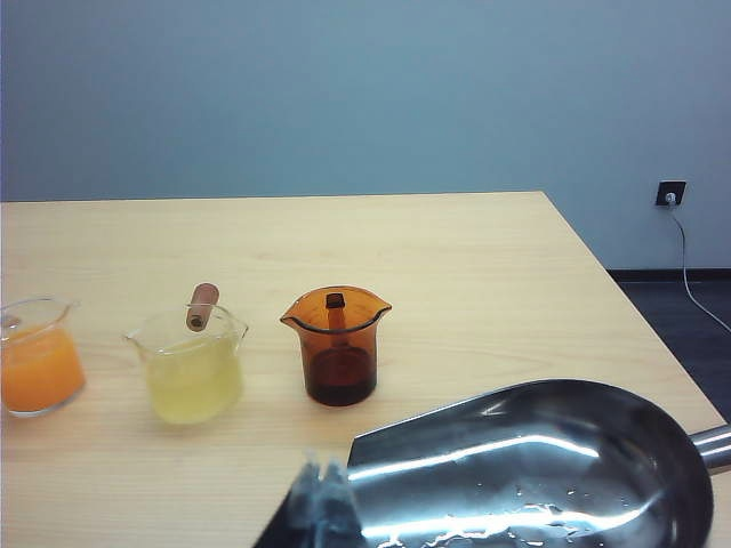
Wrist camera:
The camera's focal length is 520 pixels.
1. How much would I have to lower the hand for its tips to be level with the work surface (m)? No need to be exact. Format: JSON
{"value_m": 0.16}
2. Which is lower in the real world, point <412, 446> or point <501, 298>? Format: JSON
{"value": "point <501, 298>"}
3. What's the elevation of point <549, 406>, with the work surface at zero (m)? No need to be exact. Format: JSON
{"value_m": 0.04}
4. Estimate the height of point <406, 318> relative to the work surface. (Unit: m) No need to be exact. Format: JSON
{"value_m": 0.00}
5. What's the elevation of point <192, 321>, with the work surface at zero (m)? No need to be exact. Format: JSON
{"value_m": 0.04}
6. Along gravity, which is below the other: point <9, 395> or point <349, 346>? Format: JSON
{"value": "point <9, 395>"}
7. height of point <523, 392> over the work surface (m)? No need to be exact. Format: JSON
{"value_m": 0.04}
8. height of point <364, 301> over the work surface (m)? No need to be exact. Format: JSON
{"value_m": 0.06}
